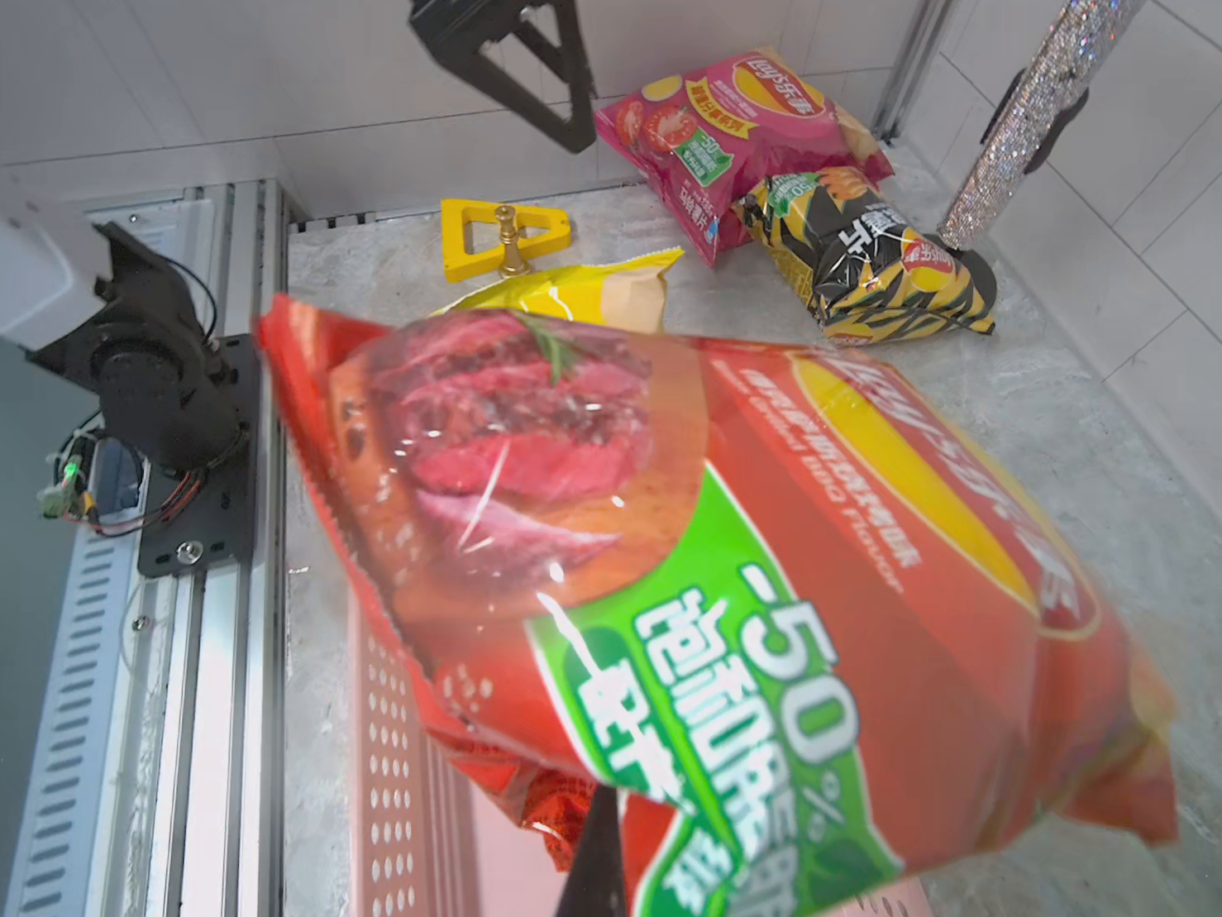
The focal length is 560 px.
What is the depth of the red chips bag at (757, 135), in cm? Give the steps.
Real size ≈ 18.8 cm
Endpoints: (653, 188), (829, 99)
Size in pixels = √((829 − 653)² + (188 − 99)²) = 197 px
Distance = focal length × real size ÷ size in pixels = 560 × 18.8 ÷ 197 = 53.4 cm
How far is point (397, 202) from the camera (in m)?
0.636
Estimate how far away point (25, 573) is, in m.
0.393
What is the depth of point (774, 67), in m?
0.575
